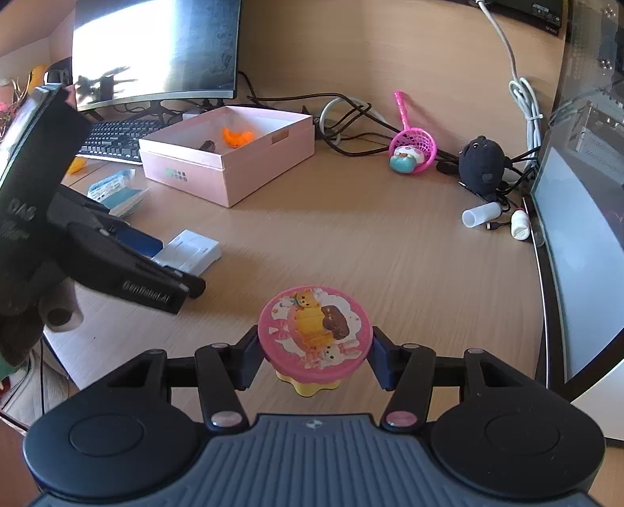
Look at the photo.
(1) How far away from the viewer does point column 481, row 171 sit? Roughly is fine. Write numbers in words.
Solution: Thirty-six centimetres
(2) How far does point column 427, row 360 lie from the point of view of this shot? Roughly is fine. Write numbers in words.
Solution: Eight centimetres
(3) Distance of point column 216, row 260 from the lens? Roughly is fine. Write numbers in words.
Solution: Twenty-eight centimetres
(4) Please tell me the depth of point column 497, row 351 as seen from the camera. Roughly is fine. Write numbers in words.
Solution: Twenty-one centimetres
(5) What's the straight distance from point column 427, row 360 over to point column 216, row 260? Roughly is fine. Write numbers in words.
Solution: Twenty-four centimetres
